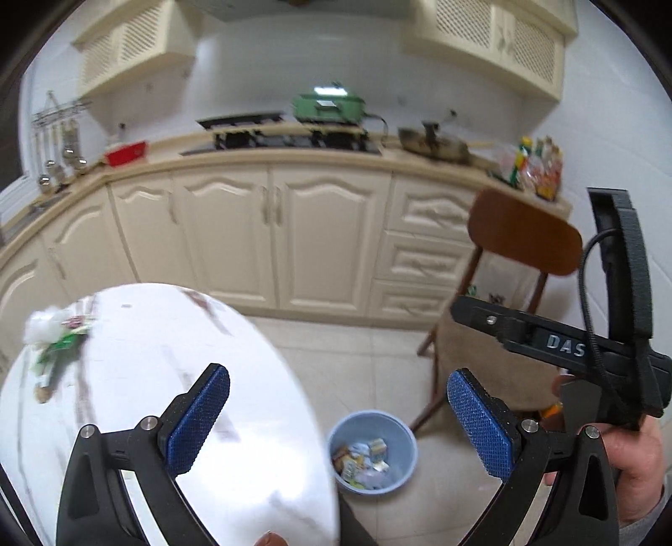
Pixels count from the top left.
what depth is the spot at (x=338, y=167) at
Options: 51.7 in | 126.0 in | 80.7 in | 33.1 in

33.1 in

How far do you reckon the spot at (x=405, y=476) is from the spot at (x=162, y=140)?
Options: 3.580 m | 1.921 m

1.921 m

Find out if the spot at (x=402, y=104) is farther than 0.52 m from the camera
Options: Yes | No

Yes

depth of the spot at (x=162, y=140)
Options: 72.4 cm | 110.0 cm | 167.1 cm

110.0 cm

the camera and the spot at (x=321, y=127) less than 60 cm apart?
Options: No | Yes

No

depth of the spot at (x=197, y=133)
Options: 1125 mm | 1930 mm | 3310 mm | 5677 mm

1125 mm

